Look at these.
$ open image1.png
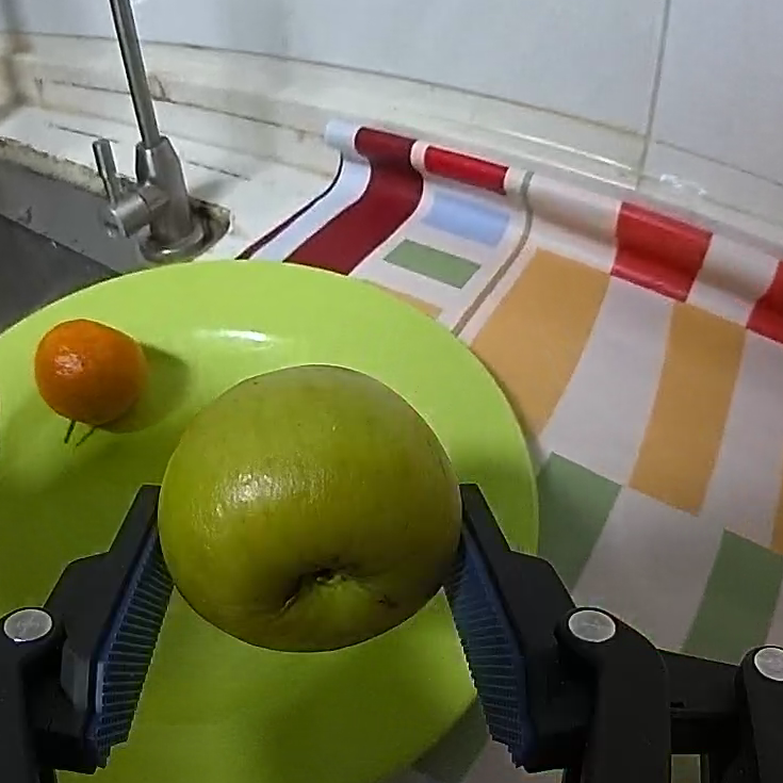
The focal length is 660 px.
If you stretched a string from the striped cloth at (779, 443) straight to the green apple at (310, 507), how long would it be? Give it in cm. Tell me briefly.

21.4 cm or so.

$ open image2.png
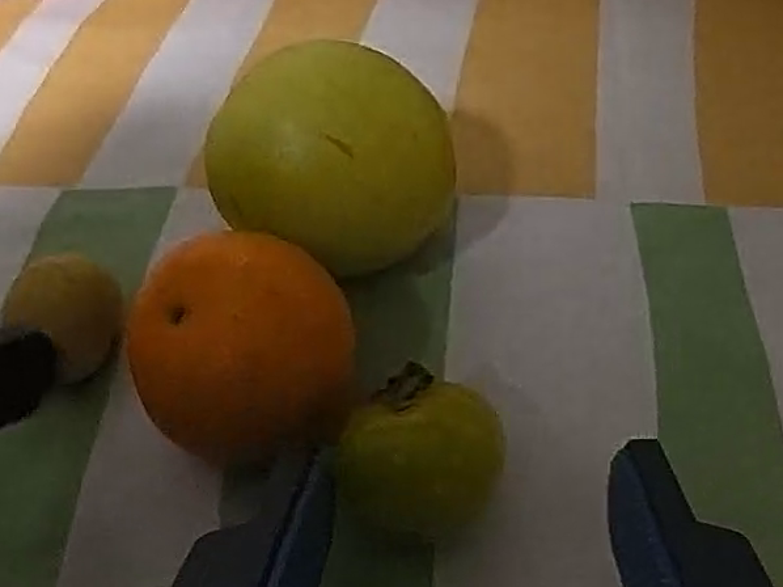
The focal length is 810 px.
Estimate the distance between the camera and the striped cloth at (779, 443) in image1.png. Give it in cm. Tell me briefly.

It's 20.0 cm away.

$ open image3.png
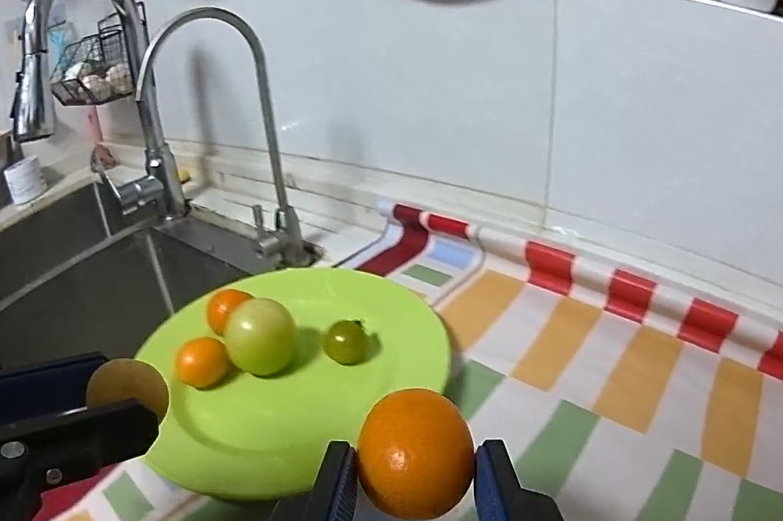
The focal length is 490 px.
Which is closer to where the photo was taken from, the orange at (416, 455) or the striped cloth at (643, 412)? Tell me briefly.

The orange is in front.

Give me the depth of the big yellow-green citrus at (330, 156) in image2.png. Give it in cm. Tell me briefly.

Looks like 14.5 cm.

